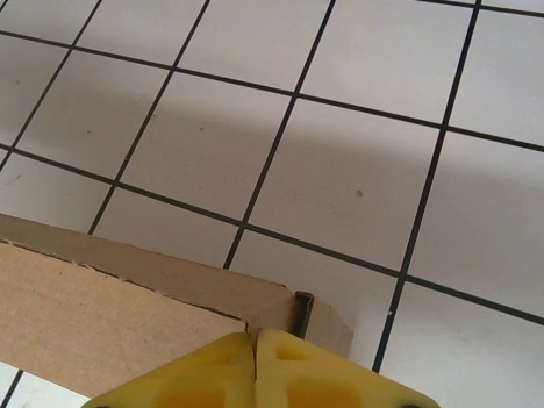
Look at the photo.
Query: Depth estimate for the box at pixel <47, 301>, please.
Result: 0.116 metres.
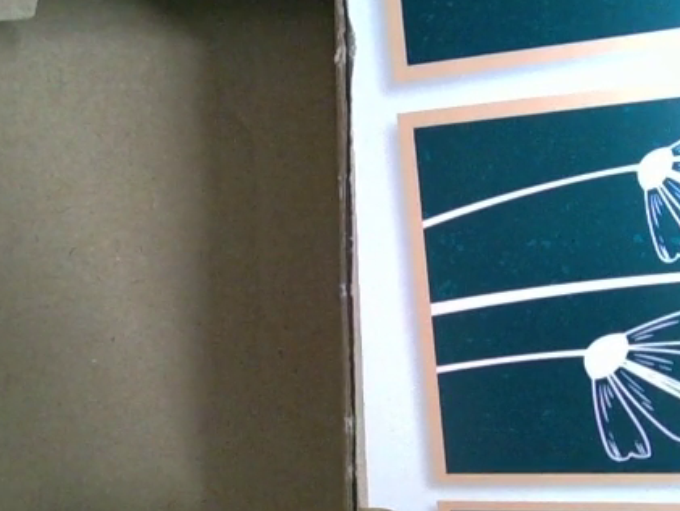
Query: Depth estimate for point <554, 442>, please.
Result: 0.536 metres.
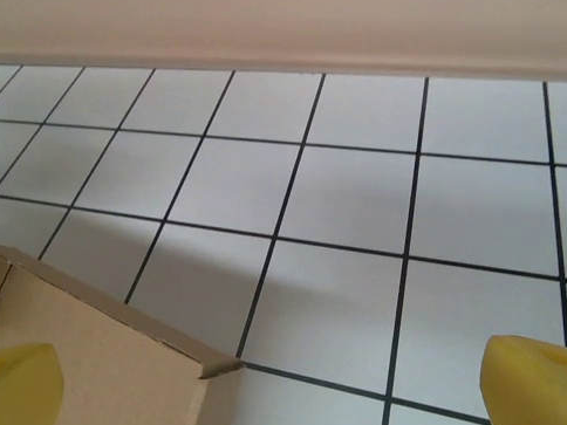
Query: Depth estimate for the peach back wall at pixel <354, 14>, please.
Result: 0.444 metres.
